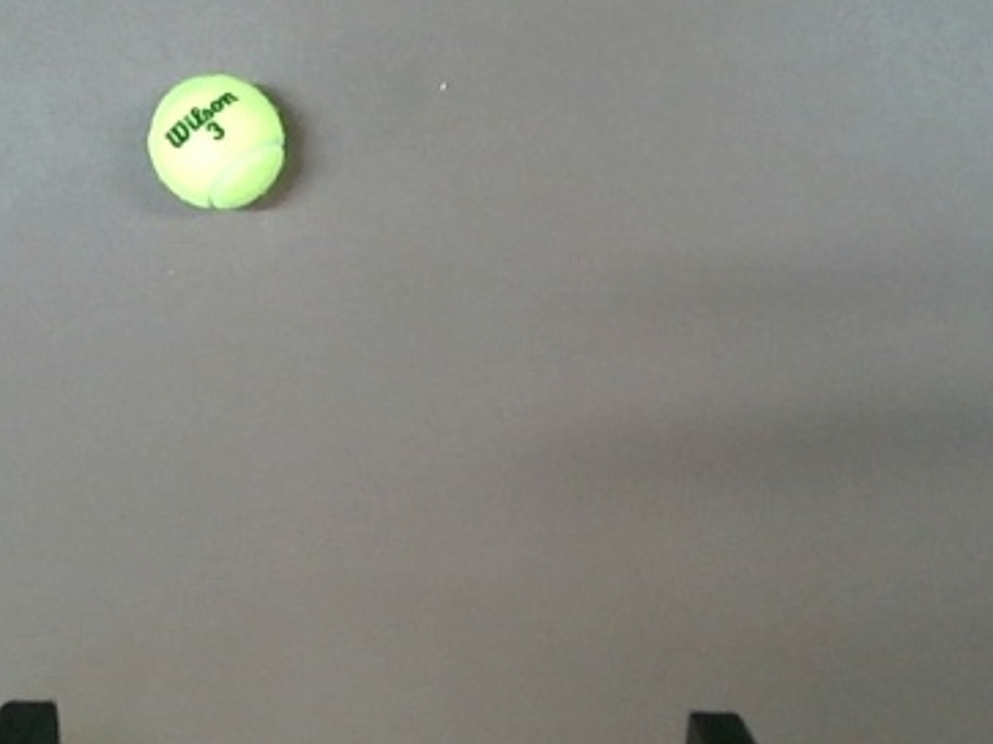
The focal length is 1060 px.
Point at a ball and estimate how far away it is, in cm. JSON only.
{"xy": [217, 140], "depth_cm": 52.8}
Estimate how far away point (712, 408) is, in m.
0.610
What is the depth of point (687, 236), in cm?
59.3
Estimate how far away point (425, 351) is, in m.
0.603
